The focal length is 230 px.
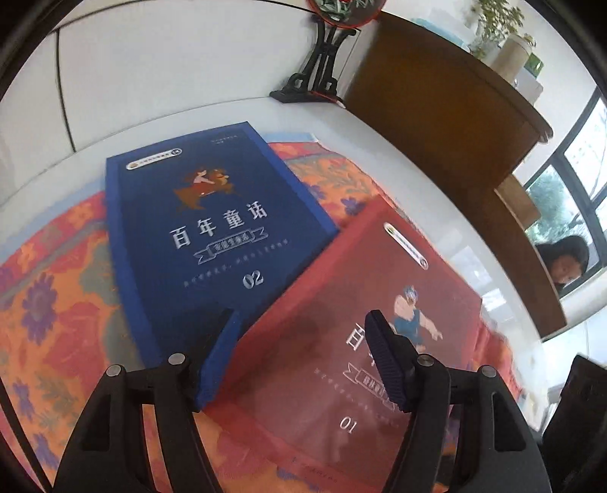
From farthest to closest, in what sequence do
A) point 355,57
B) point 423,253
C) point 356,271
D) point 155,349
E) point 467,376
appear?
point 355,57
point 423,253
point 356,271
point 155,349
point 467,376

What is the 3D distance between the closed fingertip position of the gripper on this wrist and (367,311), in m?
0.05

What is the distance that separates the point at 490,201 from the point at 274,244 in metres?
0.40

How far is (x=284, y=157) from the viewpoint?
230 millimetres

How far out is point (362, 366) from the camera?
132 millimetres

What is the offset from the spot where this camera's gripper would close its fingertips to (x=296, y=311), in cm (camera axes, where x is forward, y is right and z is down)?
(0.5, -0.3, 0.0)

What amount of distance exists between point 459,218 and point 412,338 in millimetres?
260

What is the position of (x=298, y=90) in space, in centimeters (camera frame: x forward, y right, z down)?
(33.1, -0.4, -28.0)

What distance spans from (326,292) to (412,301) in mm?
78

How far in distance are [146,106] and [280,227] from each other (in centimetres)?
25.2

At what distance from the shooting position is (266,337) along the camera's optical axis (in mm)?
122

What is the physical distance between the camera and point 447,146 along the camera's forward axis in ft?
1.09

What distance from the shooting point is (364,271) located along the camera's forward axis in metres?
0.17

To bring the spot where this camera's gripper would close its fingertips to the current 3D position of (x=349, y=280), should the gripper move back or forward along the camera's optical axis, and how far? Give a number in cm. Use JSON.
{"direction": "forward", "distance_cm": 2.8}

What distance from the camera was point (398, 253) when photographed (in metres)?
0.19

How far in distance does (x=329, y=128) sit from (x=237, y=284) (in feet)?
0.92

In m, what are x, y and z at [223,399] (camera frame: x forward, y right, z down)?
(0.100, -0.041, 0.077)

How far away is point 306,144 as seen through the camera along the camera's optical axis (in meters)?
0.26

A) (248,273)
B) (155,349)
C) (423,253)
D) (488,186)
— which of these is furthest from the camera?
(488,186)

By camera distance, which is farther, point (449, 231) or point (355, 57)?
point (355, 57)

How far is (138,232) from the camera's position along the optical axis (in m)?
0.14

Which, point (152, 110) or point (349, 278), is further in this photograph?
point (152, 110)

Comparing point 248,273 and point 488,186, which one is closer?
point 248,273

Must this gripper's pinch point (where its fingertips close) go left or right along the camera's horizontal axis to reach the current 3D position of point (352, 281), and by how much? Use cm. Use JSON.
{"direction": "right", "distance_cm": 3.6}

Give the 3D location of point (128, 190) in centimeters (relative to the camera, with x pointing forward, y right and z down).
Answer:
(15.0, -14.5, -5.2)

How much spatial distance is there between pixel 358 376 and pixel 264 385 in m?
0.06

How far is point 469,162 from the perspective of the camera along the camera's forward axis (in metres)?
0.31
